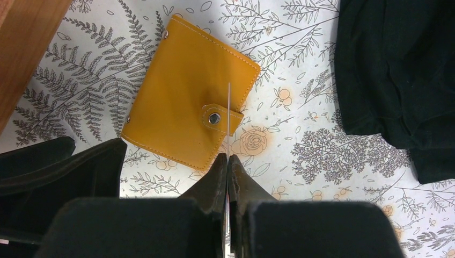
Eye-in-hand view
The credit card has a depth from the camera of 19.1 centimeters.
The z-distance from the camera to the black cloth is 19.5 centimeters.
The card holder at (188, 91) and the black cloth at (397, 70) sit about 17.7 centimeters from each other.
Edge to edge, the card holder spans 8.3 centimeters.
